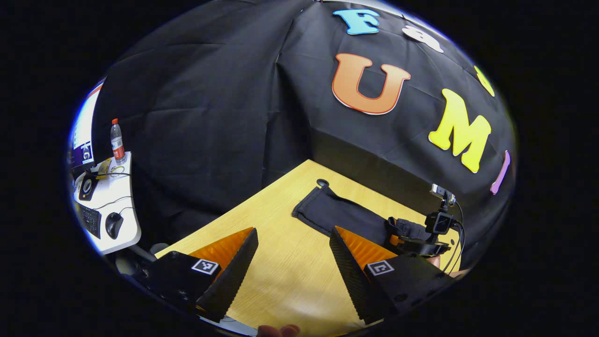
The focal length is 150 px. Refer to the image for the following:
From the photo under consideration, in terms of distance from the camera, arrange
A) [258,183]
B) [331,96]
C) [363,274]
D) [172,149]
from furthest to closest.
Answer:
1. [258,183]
2. [331,96]
3. [172,149]
4. [363,274]

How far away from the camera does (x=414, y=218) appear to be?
0.488 metres

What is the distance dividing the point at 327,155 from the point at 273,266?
542mm

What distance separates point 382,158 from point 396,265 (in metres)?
0.547

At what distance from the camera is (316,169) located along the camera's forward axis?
0.657m

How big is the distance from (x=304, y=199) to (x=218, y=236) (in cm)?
27.9

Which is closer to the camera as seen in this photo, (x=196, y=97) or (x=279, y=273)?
(x=279, y=273)

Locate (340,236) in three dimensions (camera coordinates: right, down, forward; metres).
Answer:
(0.040, 0.068, 0.123)

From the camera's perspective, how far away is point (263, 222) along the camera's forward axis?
13.67 inches

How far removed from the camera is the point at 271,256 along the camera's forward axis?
271 mm

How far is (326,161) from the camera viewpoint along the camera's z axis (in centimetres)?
68.3

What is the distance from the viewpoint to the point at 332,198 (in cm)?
48.4

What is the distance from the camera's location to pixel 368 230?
1.252ft

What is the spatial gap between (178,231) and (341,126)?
982mm

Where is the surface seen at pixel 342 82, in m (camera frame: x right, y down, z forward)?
(0.174, -0.400, 0.475)

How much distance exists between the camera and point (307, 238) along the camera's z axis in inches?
13.24

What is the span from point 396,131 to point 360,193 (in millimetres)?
318

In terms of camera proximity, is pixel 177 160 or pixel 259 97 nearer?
pixel 177 160

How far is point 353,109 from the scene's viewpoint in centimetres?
50.6

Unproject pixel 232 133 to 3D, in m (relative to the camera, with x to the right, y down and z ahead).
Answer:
(-0.267, -0.175, 0.553)

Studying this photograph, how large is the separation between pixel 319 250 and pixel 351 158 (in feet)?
1.423

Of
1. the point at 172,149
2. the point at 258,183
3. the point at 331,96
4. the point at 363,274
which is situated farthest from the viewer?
the point at 258,183

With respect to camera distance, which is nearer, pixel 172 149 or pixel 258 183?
pixel 172 149
